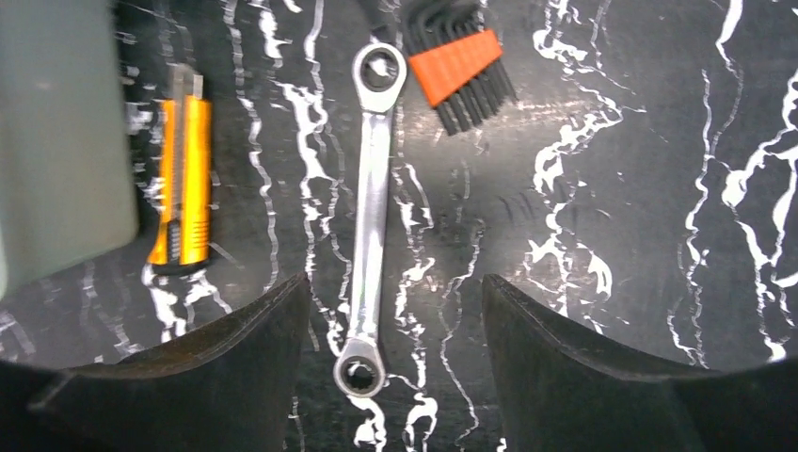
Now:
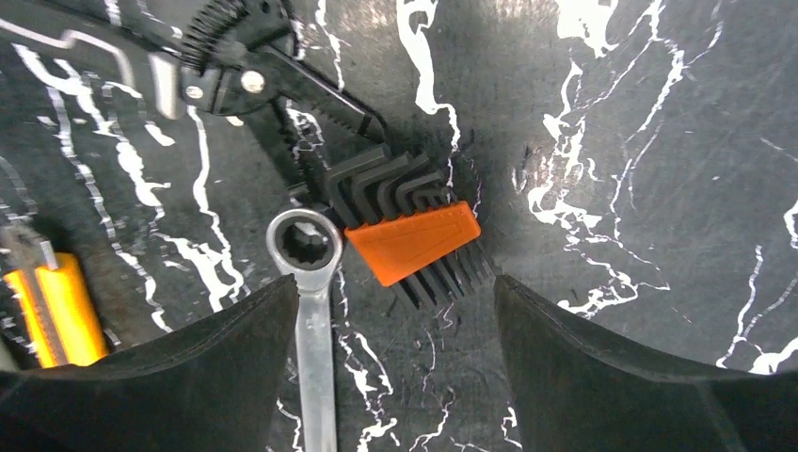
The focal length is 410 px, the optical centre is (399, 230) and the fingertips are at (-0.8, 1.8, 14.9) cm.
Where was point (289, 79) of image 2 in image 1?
out of view
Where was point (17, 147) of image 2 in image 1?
[196, 18]
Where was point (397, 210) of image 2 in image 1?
[445, 40]
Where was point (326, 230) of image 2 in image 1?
[394, 60]
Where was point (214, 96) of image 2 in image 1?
out of view
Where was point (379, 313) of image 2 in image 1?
[427, 145]
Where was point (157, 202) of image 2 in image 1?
[279, 55]
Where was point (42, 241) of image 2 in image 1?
[198, 75]
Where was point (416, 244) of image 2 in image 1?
[458, 63]
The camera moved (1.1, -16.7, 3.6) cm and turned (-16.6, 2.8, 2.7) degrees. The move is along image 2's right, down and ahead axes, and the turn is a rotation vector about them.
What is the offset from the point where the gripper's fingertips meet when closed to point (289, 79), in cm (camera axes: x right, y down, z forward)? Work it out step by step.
Match in image 1: out of view, so can't triangulate
Depth ≈ 14.2 cm
Right of the camera = (x − centre x) × depth ÷ focal length = (289 − 399) × 14.2 ÷ 410 = -3.8 cm
Down from the camera = (y − centre y) × depth ÷ focal length = (79 − 230) × 14.2 ÷ 410 = -5.2 cm
From the fingertips = (right, down, depth) − fingertips = (-3.8, -5.2, 14.2) − (-0.8, 1.8, 14.9) = (-3.0, -7.0, -0.7) cm
Between the fingers? no
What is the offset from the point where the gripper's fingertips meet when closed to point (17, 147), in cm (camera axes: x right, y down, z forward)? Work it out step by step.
Match in image 1: (196, 18)
Lens distortion: small
Corrected for the turn = (196, 18) rotated by (16.6, -2.8, -2.7) degrees = (103, -161)
Disparity in y = -161 − 147 = -308 px
Pixels from centre = -161 − 230 = -391 px
Depth = (focal length × move down − pixels from centre × move ahead) ÷ disparity = (410 × (-16.7) − (-391) × 3.6) ÷ (-308) = (-6847 − (-1407.6)) ÷ (-308) = -5439.4 ÷ (-308) = 17.7 cm
Right of the camera ≈ -16.8 cm
Down from the camera ≈ -3.6 cm
From the fingertips = (right, down, depth) − fingertips = (-16.8, -3.6, 17.7) − (-0.8, 1.8, 14.9) = (-16.0, -5.4, 2.8) cm
Between the fingers? no
